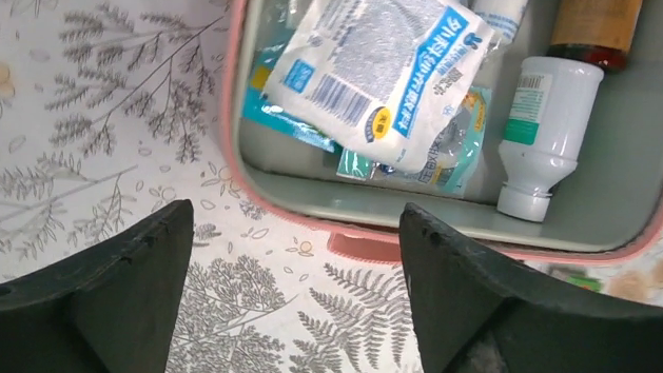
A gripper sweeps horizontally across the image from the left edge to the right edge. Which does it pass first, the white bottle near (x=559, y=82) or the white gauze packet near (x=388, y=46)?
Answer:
the white gauze packet
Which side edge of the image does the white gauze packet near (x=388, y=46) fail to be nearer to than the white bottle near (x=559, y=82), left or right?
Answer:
right
